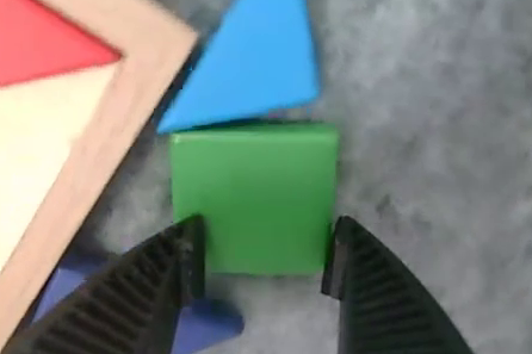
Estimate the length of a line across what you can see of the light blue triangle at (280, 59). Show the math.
True span ~ 2.4 cm
Edge pixels: (219, 23), (319, 83)
Span in pixels = sqrt((319 - 219)**2 + (83 - 23)**2) = 117 px
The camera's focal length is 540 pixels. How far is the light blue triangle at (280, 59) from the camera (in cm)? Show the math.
Distance = focal length * true span / span in pixels = 540 * 2.4 / 117 = 11.1 cm
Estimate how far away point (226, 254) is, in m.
0.125
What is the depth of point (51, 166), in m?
0.118
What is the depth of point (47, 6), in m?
0.100
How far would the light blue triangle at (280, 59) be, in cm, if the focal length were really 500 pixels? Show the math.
Distance = focal length * true span / span in pixels = 500 * 2.4 / 117 = 10.3 cm
